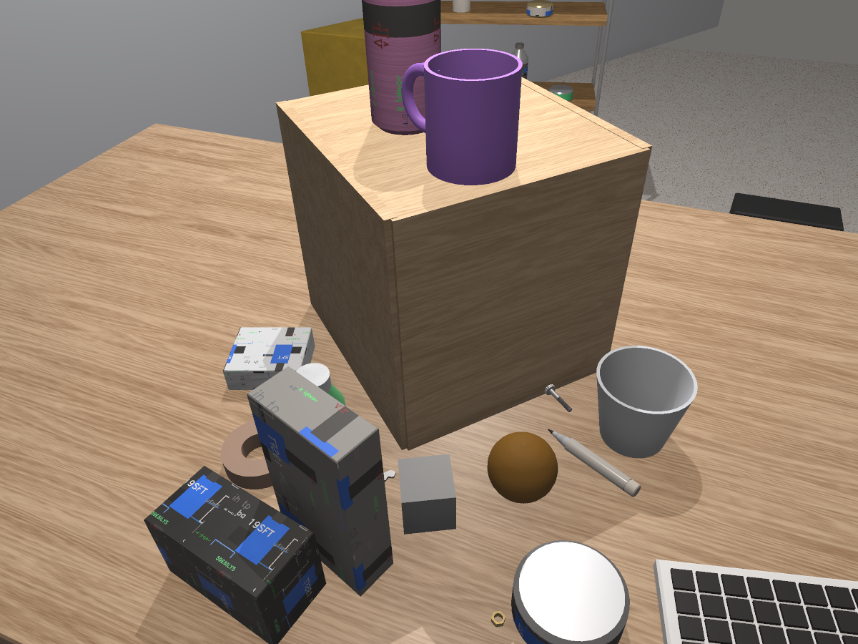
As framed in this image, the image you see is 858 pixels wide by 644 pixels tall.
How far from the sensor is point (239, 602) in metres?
0.469

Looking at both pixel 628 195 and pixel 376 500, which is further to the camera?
pixel 628 195

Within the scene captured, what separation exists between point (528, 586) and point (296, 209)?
455mm

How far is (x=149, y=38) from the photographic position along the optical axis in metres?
2.570

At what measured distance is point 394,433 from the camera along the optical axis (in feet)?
2.089

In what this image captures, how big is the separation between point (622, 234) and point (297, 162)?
32.1 centimetres

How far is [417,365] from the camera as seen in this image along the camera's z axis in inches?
22.30

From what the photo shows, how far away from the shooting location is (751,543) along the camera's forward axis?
0.544 meters

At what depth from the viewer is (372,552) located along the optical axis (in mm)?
501

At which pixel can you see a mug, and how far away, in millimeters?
(467, 114), 472 millimeters

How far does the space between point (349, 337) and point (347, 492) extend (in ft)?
0.865

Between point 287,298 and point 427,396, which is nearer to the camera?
point 427,396

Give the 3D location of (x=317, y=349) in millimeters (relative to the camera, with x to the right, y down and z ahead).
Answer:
(-128, 32, 747)

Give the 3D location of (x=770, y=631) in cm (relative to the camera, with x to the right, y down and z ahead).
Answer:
(24.7, 22.4, 47.1)

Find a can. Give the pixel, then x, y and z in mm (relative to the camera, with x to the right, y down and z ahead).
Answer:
(569, 596), at (103, 200, 476)

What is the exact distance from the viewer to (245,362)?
69.0 centimetres

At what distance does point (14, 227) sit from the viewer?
976 millimetres

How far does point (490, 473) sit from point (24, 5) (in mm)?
2574

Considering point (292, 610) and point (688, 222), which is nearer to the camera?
point (292, 610)
